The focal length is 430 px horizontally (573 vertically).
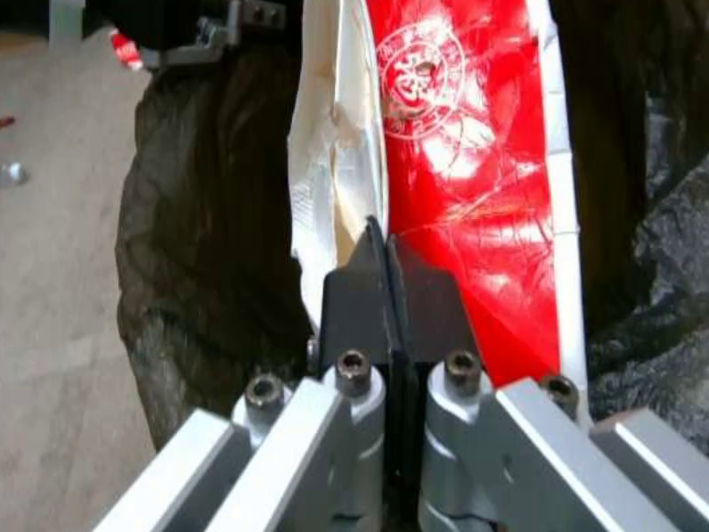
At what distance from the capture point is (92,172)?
3.520 ft

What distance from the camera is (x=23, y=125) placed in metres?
1.273

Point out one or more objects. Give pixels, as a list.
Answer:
- carton (456, 163)

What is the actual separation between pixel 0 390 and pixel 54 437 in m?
0.157

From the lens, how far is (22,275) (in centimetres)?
87.0

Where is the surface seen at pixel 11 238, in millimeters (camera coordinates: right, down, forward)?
(-760, -46, 950)

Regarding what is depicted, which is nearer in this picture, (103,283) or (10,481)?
(10,481)

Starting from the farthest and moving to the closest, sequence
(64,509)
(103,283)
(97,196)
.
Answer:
(97,196)
(103,283)
(64,509)

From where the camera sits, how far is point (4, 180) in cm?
110.3

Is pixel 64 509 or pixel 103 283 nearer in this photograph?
pixel 64 509

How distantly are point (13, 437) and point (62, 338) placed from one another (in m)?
0.147

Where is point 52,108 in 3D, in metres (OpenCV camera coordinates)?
(-0.930, -0.364, 1.326)

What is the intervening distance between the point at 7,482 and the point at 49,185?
64.9 cm

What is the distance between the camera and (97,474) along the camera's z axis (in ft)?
1.954

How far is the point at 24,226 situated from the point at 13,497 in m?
0.561

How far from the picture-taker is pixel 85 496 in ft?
1.897

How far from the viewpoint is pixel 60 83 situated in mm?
1434

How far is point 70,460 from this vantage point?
61.3 cm
